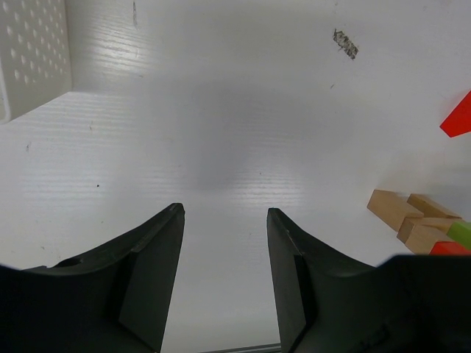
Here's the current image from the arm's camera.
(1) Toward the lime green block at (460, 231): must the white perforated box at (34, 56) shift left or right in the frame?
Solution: right
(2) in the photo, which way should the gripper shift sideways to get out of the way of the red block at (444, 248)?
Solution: left
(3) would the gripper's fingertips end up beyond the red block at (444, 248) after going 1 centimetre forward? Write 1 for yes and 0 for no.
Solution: 0
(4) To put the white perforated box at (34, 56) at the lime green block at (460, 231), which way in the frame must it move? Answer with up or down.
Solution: down
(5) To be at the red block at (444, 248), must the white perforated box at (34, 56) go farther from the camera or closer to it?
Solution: farther
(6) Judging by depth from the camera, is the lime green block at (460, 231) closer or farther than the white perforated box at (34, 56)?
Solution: farther
